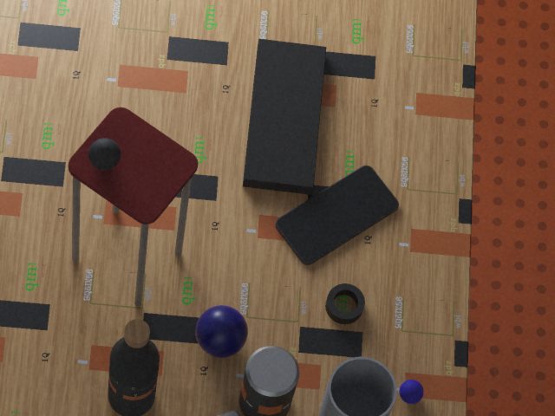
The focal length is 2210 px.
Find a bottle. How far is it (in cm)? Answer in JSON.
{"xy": [133, 371], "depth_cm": 264.3}
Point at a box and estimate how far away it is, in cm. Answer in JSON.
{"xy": [284, 117], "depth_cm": 294.4}
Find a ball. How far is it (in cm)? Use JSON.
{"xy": [411, 392], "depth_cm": 279.8}
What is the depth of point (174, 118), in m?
2.956
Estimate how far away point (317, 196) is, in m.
2.920
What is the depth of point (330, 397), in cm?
270.3
